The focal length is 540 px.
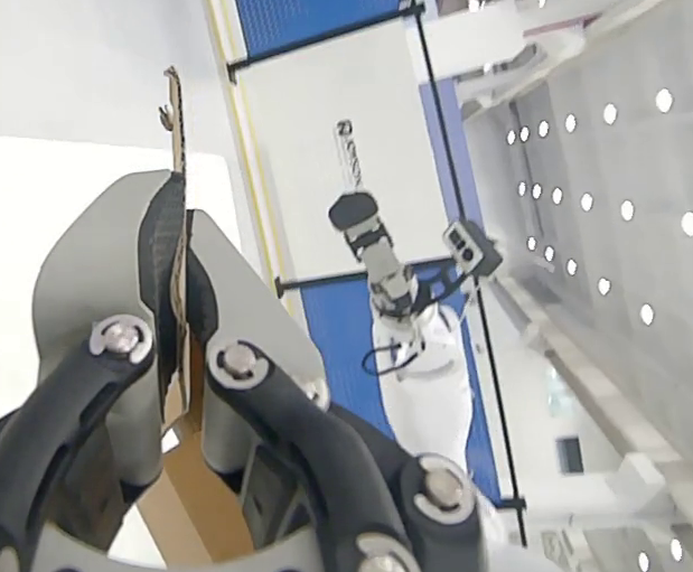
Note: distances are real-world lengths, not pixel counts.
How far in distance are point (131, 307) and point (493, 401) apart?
3667mm

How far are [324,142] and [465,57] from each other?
6.638 feet

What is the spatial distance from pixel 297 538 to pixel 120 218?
0.072m

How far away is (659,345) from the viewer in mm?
6219

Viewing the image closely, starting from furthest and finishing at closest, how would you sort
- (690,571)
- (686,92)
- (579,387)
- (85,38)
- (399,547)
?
1. (579,387)
2. (690,571)
3. (686,92)
4. (85,38)
5. (399,547)

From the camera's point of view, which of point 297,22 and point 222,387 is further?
point 297,22

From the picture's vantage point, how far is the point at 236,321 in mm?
98

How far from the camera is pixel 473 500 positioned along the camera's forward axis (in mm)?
82

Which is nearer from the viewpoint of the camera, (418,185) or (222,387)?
(222,387)

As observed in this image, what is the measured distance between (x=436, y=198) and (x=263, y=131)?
1109 mm

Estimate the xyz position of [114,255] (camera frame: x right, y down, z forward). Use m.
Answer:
(-0.046, -0.005, 0.103)

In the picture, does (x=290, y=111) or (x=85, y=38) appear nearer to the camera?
(x=85, y=38)

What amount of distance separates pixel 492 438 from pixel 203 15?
3018mm

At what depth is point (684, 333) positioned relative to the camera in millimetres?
5817

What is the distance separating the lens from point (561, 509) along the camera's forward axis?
5575mm

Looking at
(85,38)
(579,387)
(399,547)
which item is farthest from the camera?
(579,387)

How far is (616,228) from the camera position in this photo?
6372mm

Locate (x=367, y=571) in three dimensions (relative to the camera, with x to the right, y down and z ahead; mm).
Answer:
(2, 31, 64)

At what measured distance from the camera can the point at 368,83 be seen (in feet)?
10.556

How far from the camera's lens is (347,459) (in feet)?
0.260

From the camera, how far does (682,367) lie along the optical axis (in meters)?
5.985

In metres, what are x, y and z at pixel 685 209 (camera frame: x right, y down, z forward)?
(2.839, -0.672, 5.351)

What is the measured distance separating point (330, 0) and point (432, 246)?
1583 millimetres
